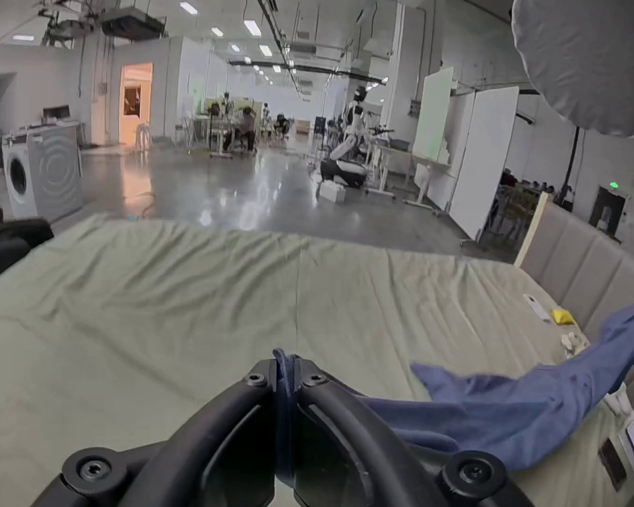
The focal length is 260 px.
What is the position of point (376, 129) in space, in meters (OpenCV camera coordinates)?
(0.917, -1.822, 3.617)

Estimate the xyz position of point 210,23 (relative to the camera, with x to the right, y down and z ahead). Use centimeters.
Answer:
(-257.8, -605.6, 480.7)

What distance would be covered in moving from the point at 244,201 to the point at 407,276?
7.567 ft

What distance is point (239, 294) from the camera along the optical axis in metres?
0.612

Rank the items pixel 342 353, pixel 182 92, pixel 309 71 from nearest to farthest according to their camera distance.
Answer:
1. pixel 342 353
2. pixel 182 92
3. pixel 309 71

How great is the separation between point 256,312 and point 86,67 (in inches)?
302.57

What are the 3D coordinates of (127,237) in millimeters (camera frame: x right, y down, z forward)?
(-626, -51, 731)

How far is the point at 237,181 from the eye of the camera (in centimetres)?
341.5

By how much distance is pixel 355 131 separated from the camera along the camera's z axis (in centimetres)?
360.2

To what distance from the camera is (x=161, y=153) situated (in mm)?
4609

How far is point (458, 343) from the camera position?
1.904 ft

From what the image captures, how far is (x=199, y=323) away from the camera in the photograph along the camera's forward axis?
19.56 inches

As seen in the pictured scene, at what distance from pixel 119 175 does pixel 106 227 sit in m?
3.421

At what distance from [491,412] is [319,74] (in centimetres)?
758.6

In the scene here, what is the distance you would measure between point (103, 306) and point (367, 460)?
2.068 feet

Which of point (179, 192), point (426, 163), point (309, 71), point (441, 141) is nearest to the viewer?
point (179, 192)

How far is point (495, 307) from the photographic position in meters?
0.750

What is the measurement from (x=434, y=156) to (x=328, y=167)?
1.560 metres

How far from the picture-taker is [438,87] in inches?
130.29

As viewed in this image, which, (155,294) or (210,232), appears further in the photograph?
(210,232)

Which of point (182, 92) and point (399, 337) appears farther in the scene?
point (182, 92)

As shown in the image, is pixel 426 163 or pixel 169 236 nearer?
pixel 169 236

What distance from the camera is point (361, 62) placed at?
5888 mm
